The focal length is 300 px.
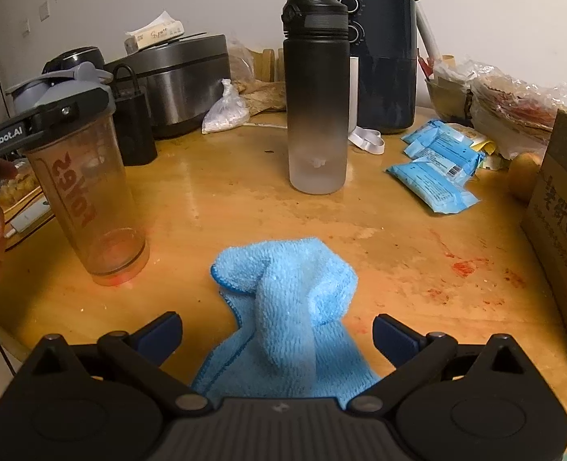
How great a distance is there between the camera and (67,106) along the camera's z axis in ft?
0.487

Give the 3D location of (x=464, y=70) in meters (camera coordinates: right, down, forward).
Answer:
(0.399, -0.359, 0.506)

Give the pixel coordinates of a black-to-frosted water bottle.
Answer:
(316, 92)

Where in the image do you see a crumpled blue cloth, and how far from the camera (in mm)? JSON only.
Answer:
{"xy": [288, 294], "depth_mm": 162}

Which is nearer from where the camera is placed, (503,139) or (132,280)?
(132,280)

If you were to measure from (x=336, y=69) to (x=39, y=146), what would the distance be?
28.5 centimetres

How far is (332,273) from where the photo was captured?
21.8 cm

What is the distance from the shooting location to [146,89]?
50.7 cm

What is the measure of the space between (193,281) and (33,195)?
1.531ft

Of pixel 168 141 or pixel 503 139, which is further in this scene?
pixel 168 141

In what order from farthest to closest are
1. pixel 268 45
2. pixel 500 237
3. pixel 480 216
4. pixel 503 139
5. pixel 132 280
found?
pixel 268 45 > pixel 503 139 > pixel 480 216 > pixel 500 237 > pixel 132 280

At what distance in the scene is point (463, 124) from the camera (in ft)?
1.915

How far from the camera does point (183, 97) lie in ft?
1.796

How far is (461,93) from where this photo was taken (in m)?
0.528

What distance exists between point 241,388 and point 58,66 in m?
0.818

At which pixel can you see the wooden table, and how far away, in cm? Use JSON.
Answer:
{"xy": [240, 197], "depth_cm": 38.0}

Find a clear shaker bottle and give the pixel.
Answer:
[91,197]

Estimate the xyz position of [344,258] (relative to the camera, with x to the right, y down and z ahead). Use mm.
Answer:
(58, 26, 283)

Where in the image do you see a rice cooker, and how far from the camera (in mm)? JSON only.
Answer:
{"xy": [179, 80], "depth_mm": 523}

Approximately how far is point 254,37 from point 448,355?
105.0 cm

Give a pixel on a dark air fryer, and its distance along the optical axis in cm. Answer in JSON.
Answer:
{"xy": [381, 52], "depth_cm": 45.0}

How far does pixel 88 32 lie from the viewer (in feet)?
3.001

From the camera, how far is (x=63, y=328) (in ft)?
0.715
